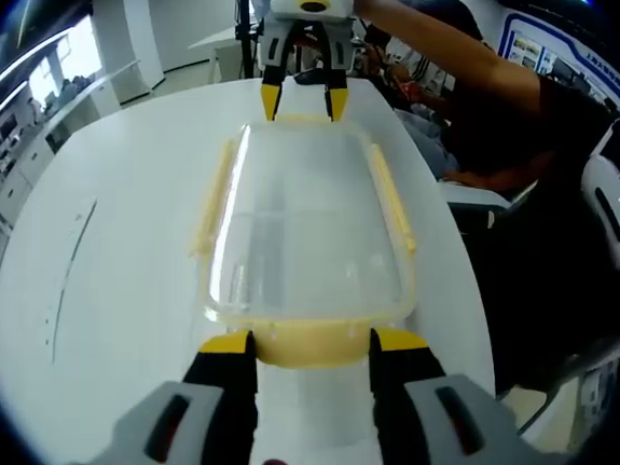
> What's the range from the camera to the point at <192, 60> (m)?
about 3.143 m
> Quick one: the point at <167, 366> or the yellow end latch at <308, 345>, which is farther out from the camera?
the point at <167, 366>
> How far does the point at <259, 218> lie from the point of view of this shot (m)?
about 0.225 m
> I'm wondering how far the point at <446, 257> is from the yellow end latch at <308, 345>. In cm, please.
about 20.7 cm
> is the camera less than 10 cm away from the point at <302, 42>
no
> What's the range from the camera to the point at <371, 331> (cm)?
about 10.4 cm
